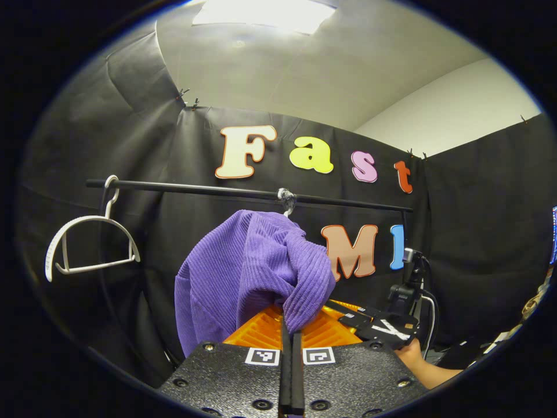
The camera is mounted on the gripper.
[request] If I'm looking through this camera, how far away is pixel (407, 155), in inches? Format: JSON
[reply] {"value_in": 41}
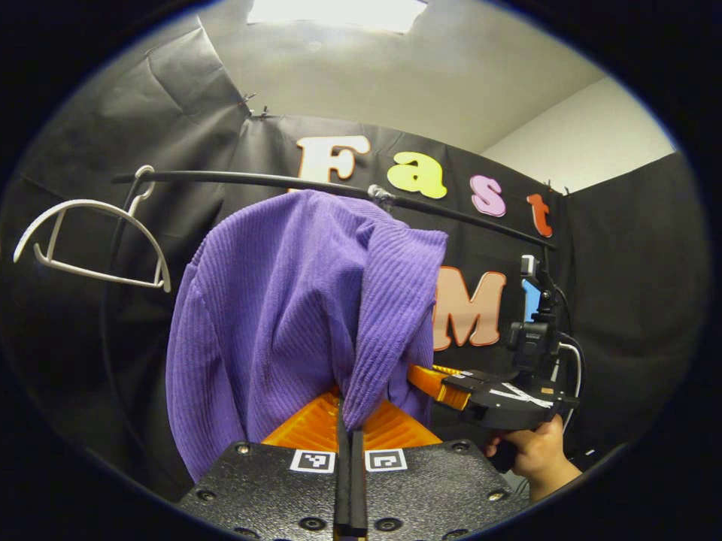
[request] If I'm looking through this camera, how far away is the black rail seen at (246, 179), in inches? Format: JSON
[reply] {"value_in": 10}
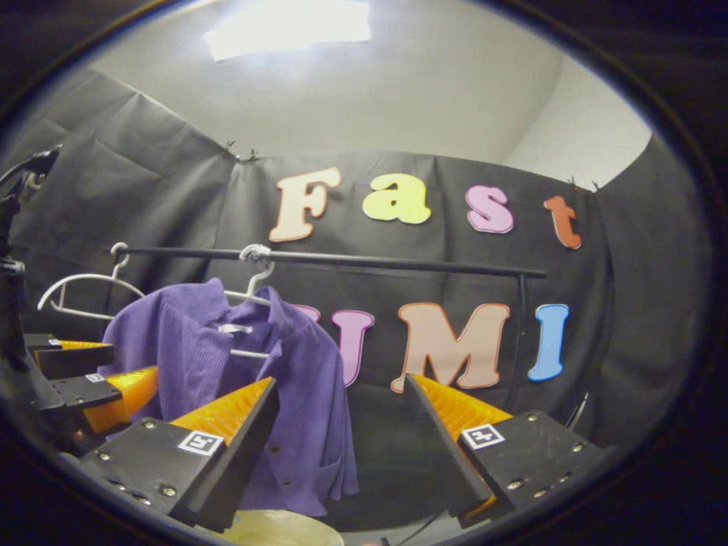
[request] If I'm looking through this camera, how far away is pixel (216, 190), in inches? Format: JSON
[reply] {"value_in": 31}
